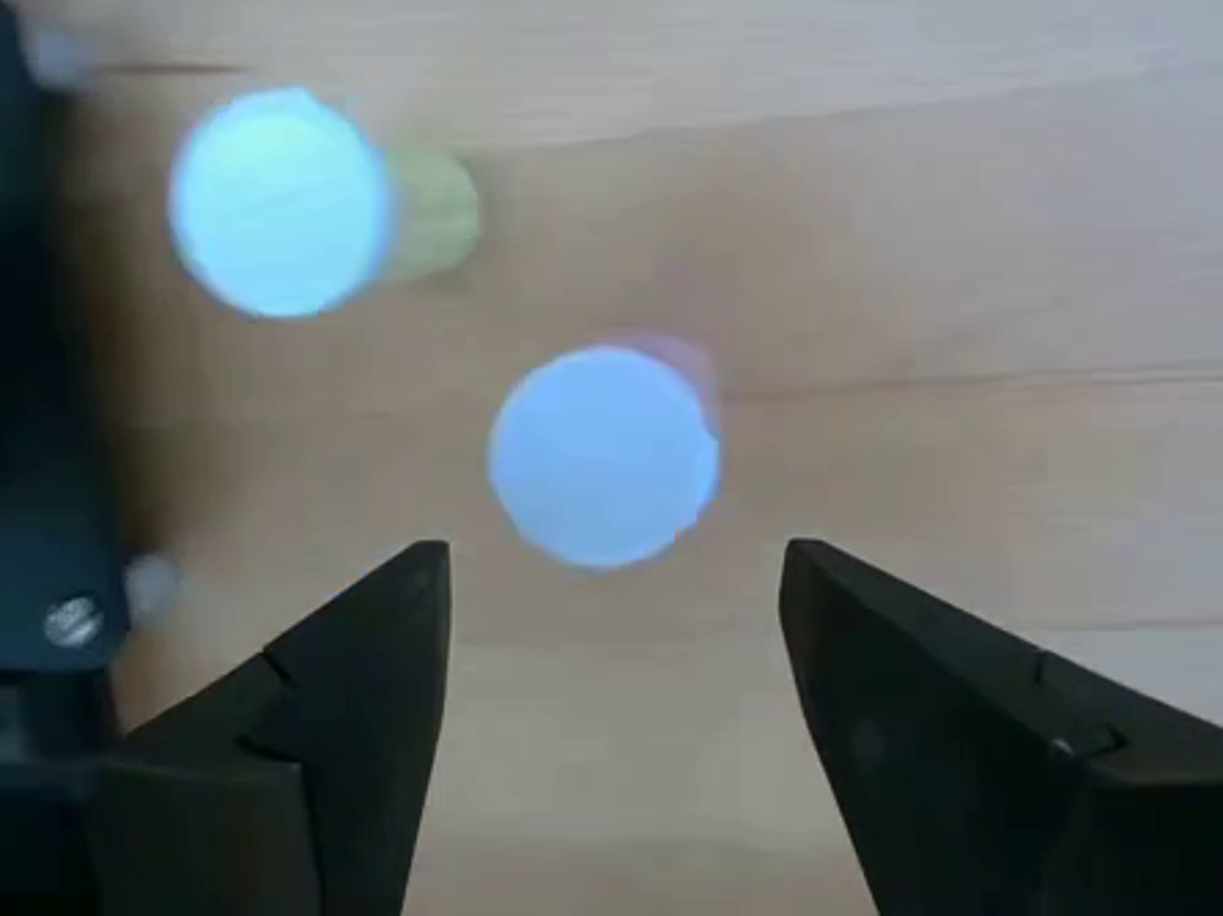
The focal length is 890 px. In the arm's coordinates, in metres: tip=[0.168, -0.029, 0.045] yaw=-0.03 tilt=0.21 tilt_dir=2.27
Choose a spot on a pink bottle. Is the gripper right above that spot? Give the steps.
Pink bottle: at (604, 456)
Where the gripper would land: (611, 585)
Gap right in the image ≈ 0.000 m
Gap up in the image ≈ 0.016 m
Image right, in the arm's axes = (cos(yaw), sin(yaw)) = (cos(-0.03), sin(-0.03)) = (1.000, -0.030)
Image up, in the arm's axes = (-sin(yaw), cos(yaw)) = (0.030, 1.000)
Move = gap right × image right + gap up × image up = 0.000 × (1.000, -0.030) + 0.016 × (0.030, 1.000) = (0.000, 0.016) m
New position = tip + move = (0.168, -0.029) + (0.000, 0.016) = (0.168, -0.013) m
Distance to move = √(0.000² + 0.016²) = 0.016 m
Lined up (within 0.02 m)? 0.016 < 0.02, so yes
